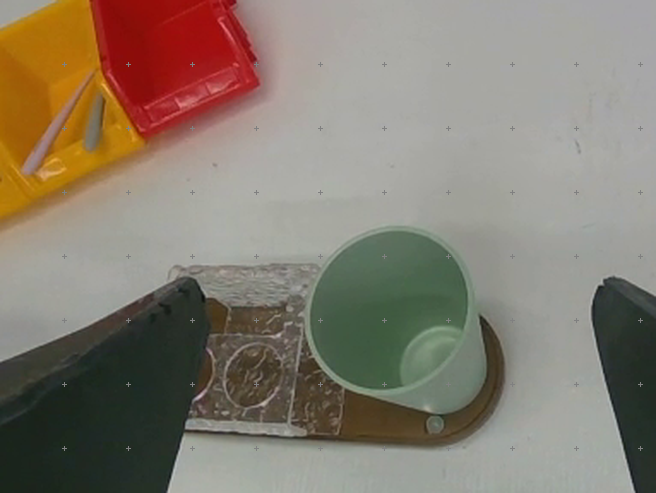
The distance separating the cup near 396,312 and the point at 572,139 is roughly 21.1 centimetres.
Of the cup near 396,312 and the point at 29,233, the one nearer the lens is the cup near 396,312.
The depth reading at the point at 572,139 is 49.7 centimetres.
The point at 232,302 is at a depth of 50.2 centimetres.
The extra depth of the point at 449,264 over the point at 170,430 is 20.5 centimetres.
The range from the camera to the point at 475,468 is 42.7 centimetres.
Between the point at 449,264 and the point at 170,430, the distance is 22.6 centimetres.
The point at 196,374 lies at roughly 14.9 centimetres from the camera.
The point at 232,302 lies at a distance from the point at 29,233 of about 27.5 centimetres.
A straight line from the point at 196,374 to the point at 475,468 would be 32.6 centimetres long.
